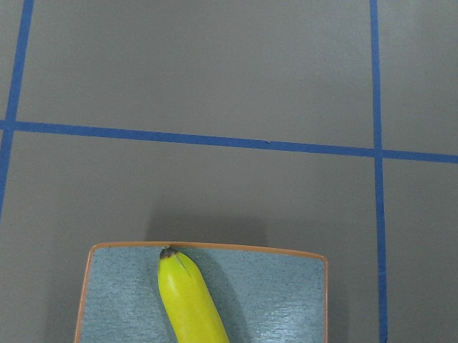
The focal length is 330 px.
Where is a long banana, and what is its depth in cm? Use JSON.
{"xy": [191, 311], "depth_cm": 26.5}
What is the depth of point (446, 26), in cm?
43.6
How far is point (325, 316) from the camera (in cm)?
29.6
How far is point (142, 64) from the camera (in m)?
0.369
